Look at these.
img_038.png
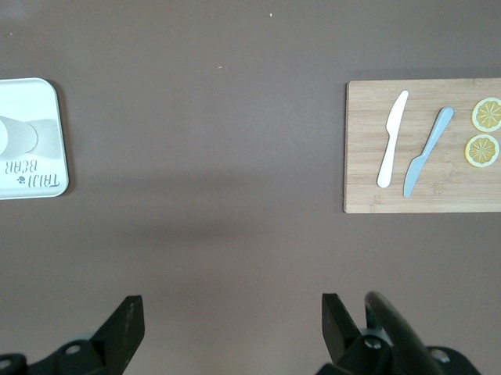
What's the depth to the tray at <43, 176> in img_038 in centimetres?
57.7

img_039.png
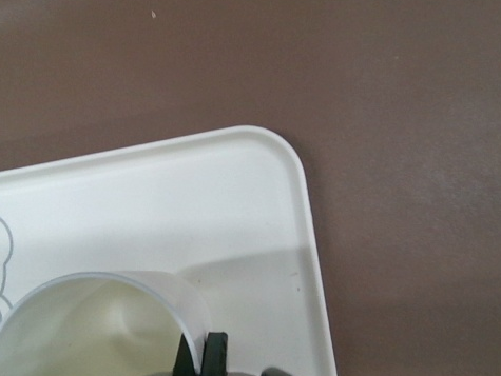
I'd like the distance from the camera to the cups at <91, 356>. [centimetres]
18.8

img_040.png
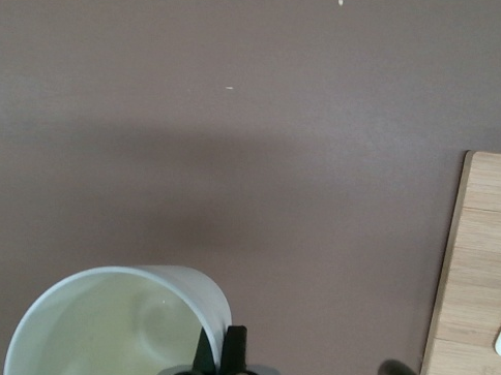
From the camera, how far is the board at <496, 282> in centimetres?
37.0

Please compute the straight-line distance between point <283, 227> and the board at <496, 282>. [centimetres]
20.6

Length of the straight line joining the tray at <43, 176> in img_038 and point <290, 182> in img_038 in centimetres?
47.4

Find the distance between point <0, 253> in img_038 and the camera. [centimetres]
60.3

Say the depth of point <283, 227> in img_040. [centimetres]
39.5

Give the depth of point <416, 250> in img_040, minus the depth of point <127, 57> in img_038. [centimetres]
-15.9

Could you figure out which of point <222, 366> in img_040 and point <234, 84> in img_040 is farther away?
point <234, 84> in img_040

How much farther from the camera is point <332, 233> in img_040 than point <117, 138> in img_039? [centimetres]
14.4

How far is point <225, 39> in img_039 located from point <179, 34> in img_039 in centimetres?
2.8

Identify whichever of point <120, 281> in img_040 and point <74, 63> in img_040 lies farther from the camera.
point <74, 63> in img_040

